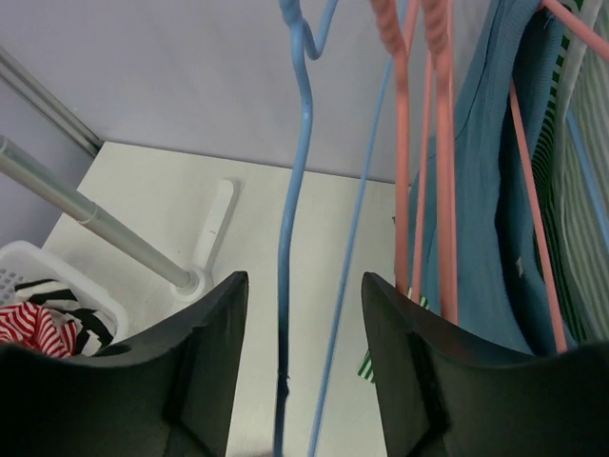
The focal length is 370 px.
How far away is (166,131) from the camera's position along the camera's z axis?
643 mm

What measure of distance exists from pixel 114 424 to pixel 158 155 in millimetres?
714

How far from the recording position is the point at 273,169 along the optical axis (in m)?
0.638

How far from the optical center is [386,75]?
0.390 m

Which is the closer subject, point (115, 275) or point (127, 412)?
point (127, 412)

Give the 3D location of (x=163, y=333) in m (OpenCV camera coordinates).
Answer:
(-0.033, 0.023, 0.085)

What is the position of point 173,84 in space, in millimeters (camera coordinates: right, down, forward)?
(-188, -207, 516)

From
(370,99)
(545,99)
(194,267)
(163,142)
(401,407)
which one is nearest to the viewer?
(401,407)

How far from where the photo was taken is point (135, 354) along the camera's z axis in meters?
0.070

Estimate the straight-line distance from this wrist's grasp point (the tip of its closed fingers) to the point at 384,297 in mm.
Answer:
45

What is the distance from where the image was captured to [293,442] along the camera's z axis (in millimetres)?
457

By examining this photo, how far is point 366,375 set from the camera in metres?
0.473

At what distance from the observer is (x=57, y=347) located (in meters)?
0.468

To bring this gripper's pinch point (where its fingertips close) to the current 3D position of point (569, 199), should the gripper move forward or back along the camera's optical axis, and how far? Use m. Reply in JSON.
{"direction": "forward", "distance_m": 0.083}

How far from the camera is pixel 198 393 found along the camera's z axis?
0.267 ft

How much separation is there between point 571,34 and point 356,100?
277 millimetres

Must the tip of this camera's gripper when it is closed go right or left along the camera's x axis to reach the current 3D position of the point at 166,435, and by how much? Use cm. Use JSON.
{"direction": "left", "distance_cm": 2.4}

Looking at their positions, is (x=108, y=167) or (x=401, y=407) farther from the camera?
(x=108, y=167)

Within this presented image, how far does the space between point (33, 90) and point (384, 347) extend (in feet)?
2.450

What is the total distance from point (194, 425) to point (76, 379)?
0.142ft

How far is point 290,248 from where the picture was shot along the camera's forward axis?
54.9 centimetres

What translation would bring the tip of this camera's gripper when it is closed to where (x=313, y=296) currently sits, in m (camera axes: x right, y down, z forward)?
(0.009, 0.072, 0.382)

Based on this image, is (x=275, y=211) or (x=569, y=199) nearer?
(x=569, y=199)

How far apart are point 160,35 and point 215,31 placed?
79 mm

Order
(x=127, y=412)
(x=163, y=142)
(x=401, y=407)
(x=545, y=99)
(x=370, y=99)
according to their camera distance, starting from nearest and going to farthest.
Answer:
(x=127, y=412)
(x=401, y=407)
(x=545, y=99)
(x=370, y=99)
(x=163, y=142)

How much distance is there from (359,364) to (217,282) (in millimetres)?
241

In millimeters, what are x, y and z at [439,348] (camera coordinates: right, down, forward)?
(26, 23, 74)
